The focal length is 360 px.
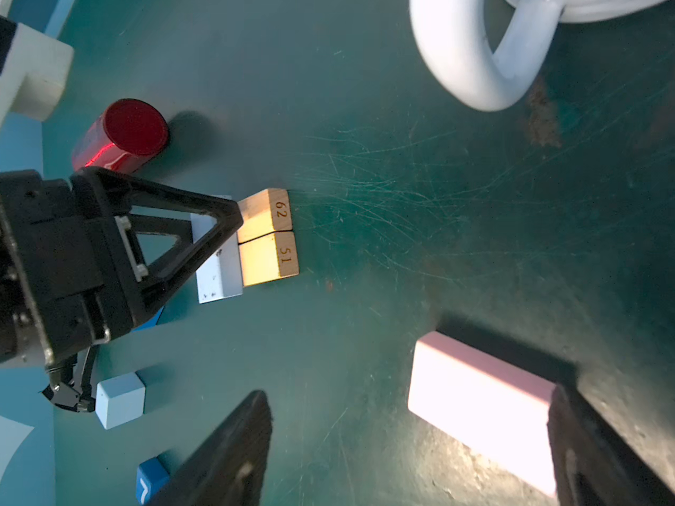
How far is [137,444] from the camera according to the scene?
0.430m

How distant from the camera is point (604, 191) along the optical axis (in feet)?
0.352

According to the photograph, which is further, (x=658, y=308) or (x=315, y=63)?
(x=315, y=63)

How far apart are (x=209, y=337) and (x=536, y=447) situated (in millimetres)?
251

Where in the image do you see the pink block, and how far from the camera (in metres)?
[483, 407], 0.134 metres

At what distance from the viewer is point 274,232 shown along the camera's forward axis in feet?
0.726

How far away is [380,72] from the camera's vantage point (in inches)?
6.73

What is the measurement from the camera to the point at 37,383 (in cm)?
68.7

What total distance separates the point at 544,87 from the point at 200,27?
28.6 centimetres

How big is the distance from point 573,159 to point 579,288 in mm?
43

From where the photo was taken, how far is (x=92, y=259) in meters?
0.184

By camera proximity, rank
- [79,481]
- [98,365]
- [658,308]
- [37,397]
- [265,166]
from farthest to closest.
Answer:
[37,397]
[79,481]
[98,365]
[265,166]
[658,308]

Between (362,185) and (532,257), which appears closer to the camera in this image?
(532,257)

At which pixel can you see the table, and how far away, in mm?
(438, 213), 155 mm

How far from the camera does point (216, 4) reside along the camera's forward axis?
27.7 centimetres

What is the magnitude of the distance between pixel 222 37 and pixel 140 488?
0.369 metres

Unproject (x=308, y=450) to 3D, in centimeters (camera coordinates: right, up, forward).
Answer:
(-1.4, -10.6, 23.3)

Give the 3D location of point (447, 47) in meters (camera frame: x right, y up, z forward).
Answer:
(0.026, 0.045, 0.075)

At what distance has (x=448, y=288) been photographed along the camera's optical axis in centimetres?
15.5
